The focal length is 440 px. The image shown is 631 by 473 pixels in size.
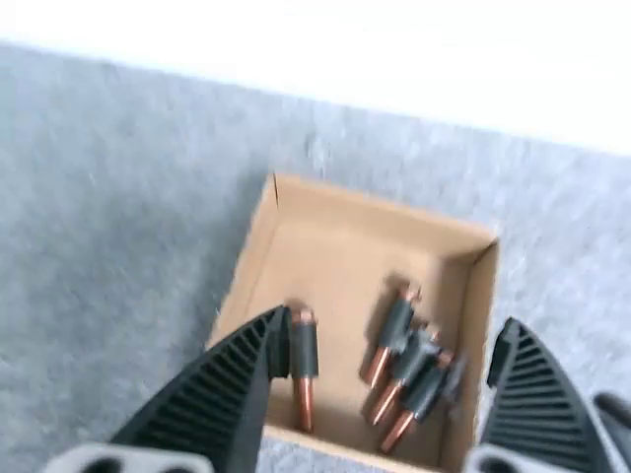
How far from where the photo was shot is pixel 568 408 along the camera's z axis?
8.8cm

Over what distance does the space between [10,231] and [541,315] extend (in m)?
0.40

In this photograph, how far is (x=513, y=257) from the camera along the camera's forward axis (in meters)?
0.34

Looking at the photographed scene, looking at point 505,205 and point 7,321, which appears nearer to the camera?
point 7,321

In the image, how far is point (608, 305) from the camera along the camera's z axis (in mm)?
330

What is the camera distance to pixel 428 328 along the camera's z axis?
0.30 meters

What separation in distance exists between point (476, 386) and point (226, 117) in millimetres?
283

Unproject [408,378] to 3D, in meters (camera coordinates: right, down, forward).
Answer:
(0.052, 0.091, 0.285)

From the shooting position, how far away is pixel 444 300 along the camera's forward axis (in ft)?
1.06

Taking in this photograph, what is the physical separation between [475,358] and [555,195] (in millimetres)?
173

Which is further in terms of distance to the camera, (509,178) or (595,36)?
(509,178)

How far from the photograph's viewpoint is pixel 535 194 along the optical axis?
0.36 meters

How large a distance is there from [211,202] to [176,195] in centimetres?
2.8

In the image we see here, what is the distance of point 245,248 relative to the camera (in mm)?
286

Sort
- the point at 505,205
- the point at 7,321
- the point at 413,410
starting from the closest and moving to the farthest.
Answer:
the point at 413,410
the point at 7,321
the point at 505,205

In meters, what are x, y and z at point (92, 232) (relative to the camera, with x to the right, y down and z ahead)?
(-0.176, -0.004, 0.335)

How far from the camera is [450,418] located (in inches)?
10.94

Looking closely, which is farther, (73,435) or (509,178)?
(509,178)

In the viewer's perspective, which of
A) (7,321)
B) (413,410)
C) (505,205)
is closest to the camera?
(413,410)

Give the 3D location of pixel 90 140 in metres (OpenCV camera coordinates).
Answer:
(-0.194, -0.079, 0.365)

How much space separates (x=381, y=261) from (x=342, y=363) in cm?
8.0

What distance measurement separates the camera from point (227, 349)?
105 millimetres

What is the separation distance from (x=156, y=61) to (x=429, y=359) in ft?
1.09
